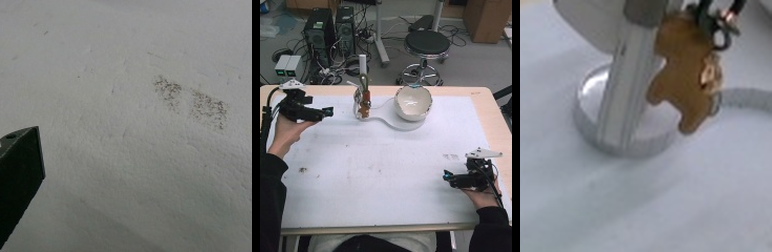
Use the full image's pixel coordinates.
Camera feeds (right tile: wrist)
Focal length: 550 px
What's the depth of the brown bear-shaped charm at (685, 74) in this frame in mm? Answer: 248 millimetres
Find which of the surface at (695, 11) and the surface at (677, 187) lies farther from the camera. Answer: The surface at (677, 187)
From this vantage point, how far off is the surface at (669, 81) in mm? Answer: 247 millimetres
